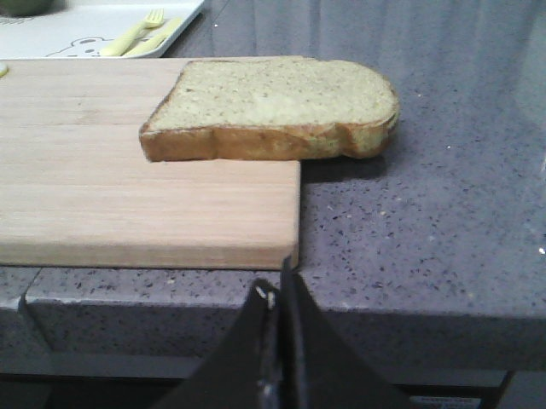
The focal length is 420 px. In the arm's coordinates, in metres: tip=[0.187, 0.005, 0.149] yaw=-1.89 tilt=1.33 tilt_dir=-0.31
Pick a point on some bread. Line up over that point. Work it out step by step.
Bread: at (285, 108)
Going straight down, the gripper lands at: (289, 395)
Gap right in the picture ≈ 0.006 m
Gap up in the picture ≈ 0.151 m
Picture right, in the arm's axes = (cos(yaw), sin(yaw)) = (cos(-1.89), sin(-1.89)) = (-0.314, -0.949)
Picture up, in the arm's axes = (-sin(yaw), cos(yaw)) = (0.949, -0.314)
Move = gap right × picture right + gap up × picture up = 0.006 × (-0.314, -0.949) + 0.151 × (0.949, -0.314) = (0.141, -0.053) m
New position = tip + move = (0.187, 0.005) + (0.141, -0.053) = (0.328, -0.048) m
Distance to move = √(0.141² + (-0.053)²) = 0.151 m
Lined up before moving (within 0.02 m)? 0.151 ≥ 0.02, so no
